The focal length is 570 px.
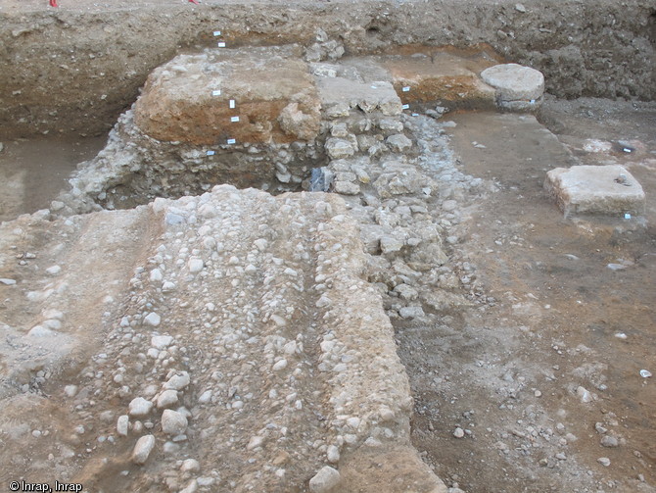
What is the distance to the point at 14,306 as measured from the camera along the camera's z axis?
305cm

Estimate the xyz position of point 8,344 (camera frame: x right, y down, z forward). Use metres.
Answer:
(-1.55, 0.47, 2.75)

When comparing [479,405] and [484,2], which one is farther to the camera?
[484,2]

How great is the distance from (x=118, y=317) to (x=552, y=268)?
331 centimetres

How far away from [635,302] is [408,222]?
6.03 ft

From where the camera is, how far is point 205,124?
587 cm

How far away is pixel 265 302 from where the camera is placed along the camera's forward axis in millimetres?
3166

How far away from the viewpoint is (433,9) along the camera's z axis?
7621 mm

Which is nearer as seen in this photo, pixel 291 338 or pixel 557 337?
pixel 291 338

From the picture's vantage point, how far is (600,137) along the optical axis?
7.01 metres

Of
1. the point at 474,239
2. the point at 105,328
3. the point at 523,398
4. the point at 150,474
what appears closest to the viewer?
the point at 150,474

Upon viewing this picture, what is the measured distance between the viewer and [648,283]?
174 inches

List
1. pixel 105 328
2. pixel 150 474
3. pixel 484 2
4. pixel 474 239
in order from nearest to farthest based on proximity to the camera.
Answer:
pixel 150 474
pixel 105 328
pixel 474 239
pixel 484 2

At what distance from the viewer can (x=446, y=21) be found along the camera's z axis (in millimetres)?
7633

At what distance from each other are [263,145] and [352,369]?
146 inches

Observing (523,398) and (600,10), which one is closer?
(523,398)

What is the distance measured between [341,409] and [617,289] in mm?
2790

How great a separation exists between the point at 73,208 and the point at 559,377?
4.56 meters

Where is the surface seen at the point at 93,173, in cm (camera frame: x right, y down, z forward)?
(-243, -75, 590)

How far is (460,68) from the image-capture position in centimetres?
726

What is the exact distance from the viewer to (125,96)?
268 inches

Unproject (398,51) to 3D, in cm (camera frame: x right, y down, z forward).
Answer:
(95, -260, 758)

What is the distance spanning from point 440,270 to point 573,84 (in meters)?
5.04
